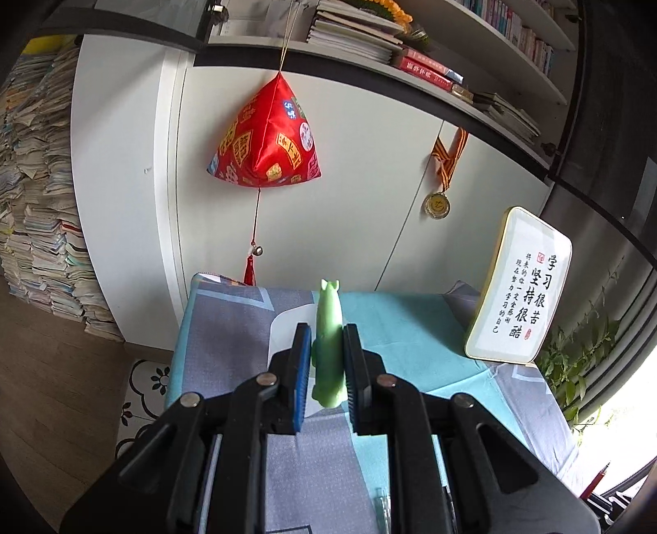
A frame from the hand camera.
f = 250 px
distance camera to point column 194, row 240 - 0.512 m
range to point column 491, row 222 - 0.622 m
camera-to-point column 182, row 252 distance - 0.524 m
